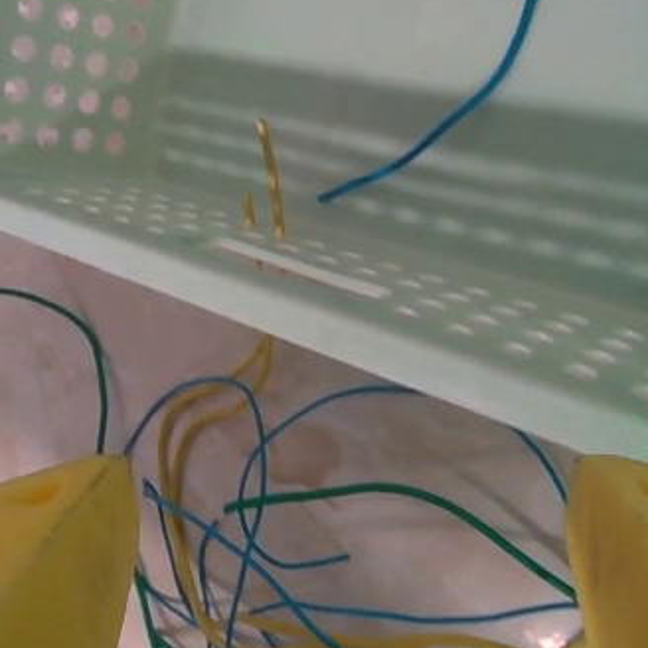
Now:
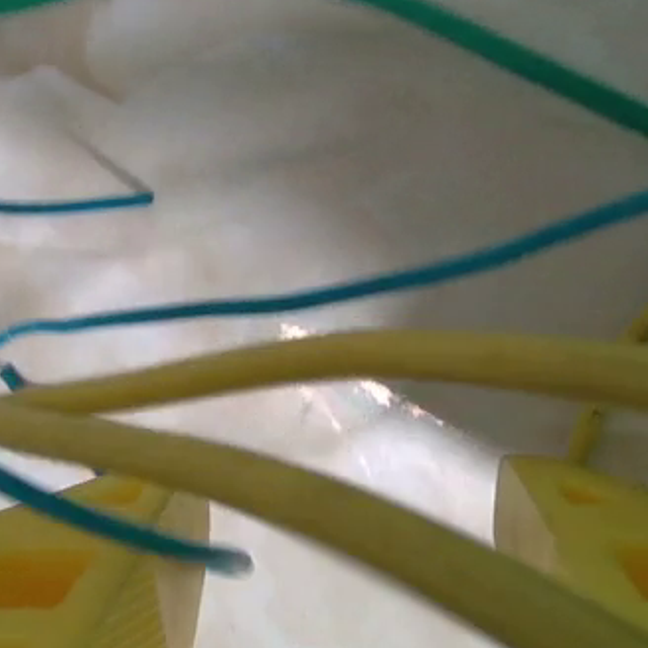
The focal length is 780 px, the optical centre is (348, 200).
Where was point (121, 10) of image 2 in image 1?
[344, 476]
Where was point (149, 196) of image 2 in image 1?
[348, 556]
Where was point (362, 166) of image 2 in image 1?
[446, 568]
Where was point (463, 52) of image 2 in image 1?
[487, 534]
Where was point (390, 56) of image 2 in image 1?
[459, 528]
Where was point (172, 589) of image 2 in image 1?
on the gripper
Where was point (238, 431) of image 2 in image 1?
out of view
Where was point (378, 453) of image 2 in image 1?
out of view
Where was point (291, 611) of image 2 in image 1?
out of view
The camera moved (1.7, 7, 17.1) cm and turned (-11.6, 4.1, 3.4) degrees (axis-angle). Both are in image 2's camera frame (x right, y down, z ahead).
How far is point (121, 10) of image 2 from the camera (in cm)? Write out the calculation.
In image 1: (344, 476)
Lens distortion: small
Corrected for the turn = (344, 476) rotated by (11.6, -4.1, -3.4) degrees = (301, 310)
Parallax in y = 310 - 10 = 300 px
Pixels from centre = 310 - 200 = 110 px
Depth = (focal length * move down - pixels from centre * move ahead) / parallax = (780 * 7 - 110 * 17.1) / 300 = (5460 - 1881) / 300 = 3579 / 300 = 11.9 cm
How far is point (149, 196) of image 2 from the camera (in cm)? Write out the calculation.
In image 1: (348, 556)
Lens distortion: small
Corrected for the turn = (348, 556) rotated by (11.6, -4.1, -3.4) degrees = (309, 381)
Parallax in y = 381 - 196 = 185 px
Pixels from centre = 381 - 200 = 181 px
Depth = (focal length * move down - pixels from centre * move ahead) / parallax = (780 * 7 - 181 * 17.1) / 185 = (5460 - 3095.1) / 185 = 2364.9 / 185 = 12.8 cm
